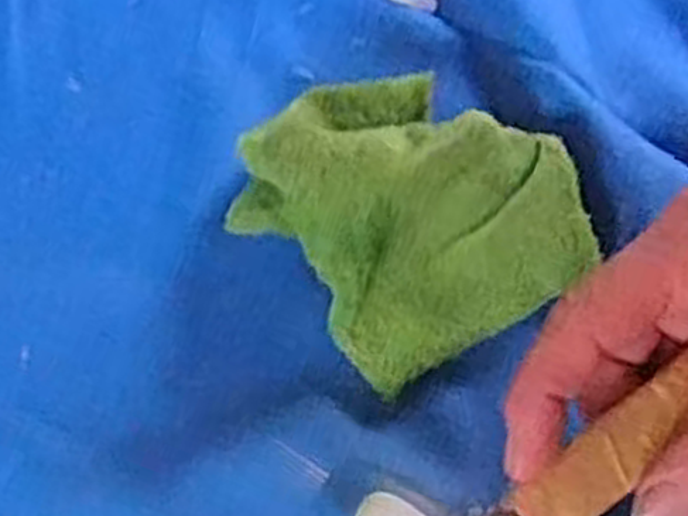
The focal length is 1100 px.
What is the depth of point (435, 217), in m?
0.316
